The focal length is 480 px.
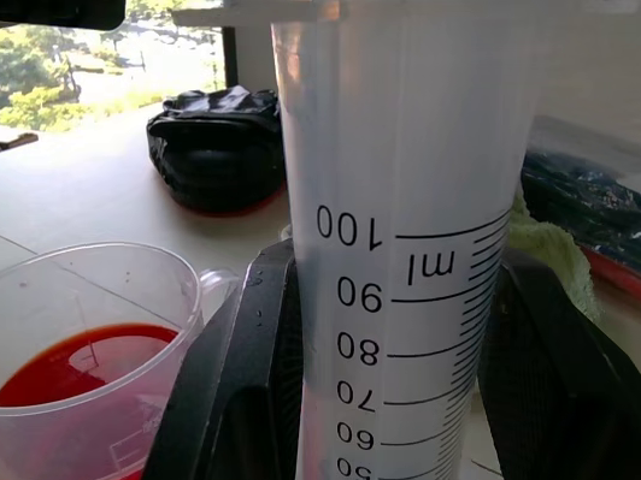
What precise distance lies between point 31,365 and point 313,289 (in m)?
0.188

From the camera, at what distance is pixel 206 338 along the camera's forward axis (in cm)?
6.5

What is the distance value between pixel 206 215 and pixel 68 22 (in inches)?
14.67

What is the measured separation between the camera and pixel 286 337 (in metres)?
0.069

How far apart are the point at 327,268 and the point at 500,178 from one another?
0.027 meters

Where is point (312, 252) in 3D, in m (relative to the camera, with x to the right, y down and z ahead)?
(-0.001, 0.002, 0.071)

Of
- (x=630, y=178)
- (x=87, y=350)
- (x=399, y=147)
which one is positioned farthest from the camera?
(x=630, y=178)

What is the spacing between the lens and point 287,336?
0.070m

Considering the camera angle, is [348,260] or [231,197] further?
[231,197]

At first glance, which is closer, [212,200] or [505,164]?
[505,164]

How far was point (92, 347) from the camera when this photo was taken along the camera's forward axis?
21.9cm

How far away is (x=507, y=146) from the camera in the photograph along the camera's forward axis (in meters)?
0.061

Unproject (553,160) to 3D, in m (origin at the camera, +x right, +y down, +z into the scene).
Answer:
(0.195, -0.067, 0.399)

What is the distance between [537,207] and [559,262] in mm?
73

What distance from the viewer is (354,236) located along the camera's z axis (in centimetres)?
6.4

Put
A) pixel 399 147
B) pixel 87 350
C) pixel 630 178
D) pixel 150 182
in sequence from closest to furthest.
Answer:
pixel 399 147 < pixel 87 350 < pixel 630 178 < pixel 150 182

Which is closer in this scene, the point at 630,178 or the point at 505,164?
the point at 505,164

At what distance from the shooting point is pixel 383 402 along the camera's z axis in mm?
78

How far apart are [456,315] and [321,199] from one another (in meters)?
0.026

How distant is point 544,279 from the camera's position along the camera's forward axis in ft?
0.234

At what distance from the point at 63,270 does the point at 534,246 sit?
281 mm

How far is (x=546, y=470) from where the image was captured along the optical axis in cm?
6.4

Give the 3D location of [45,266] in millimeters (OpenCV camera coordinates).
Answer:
(-121, 12, 207)
